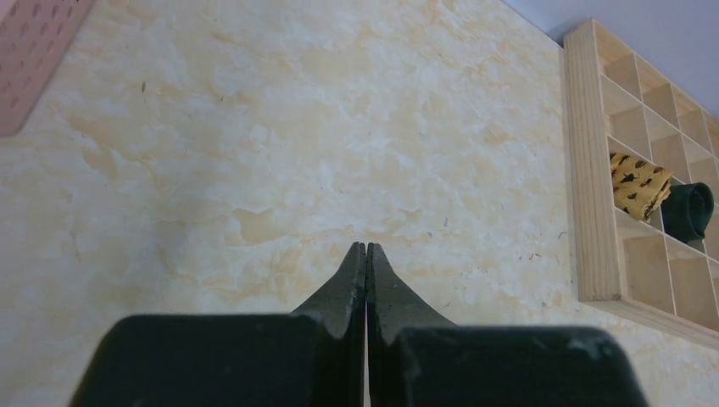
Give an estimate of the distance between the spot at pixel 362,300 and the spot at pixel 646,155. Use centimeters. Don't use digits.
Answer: Sixty-two centimetres.
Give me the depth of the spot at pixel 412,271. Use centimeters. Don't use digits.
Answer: Thirty-four centimetres.
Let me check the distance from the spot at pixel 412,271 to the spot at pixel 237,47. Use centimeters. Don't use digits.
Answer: Twenty-five centimetres.
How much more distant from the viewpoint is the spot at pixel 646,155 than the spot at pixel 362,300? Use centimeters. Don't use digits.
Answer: Forty-four centimetres.
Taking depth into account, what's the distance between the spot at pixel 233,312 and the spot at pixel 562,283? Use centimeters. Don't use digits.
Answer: Thirty-seven centimetres.
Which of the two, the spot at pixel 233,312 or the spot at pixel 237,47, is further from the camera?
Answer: The spot at pixel 237,47.
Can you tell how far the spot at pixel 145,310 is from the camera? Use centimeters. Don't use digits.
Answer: Twenty-three centimetres.
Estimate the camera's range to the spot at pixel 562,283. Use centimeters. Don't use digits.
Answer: Forty-three centimetres.
